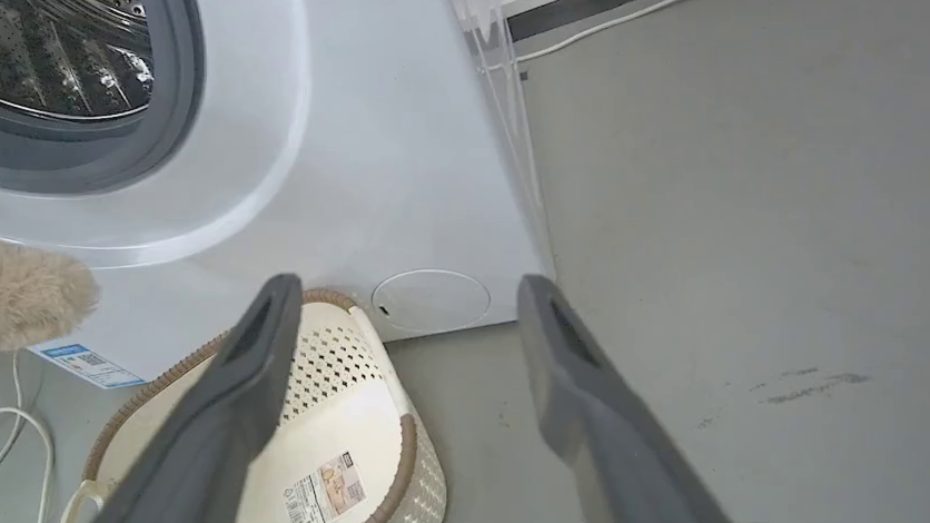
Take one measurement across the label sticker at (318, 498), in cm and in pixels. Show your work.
Actual size ~ 9.2 cm
Edges: (289, 518), (358, 472)
Apparent size = sqrt((358 - 289)**2 + (518 - 472)**2) = 83 px
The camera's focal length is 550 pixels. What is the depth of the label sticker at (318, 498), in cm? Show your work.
Distance = focal length * actual size / apparent size = 550 * 9.2 / 83 = 61.0 cm
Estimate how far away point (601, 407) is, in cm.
9.0
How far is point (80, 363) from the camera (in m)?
0.71
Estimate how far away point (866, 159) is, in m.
0.56
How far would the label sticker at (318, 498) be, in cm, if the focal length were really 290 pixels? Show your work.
Distance = focal length * actual size / apparent size = 290 * 9.2 / 83 = 32.1 cm
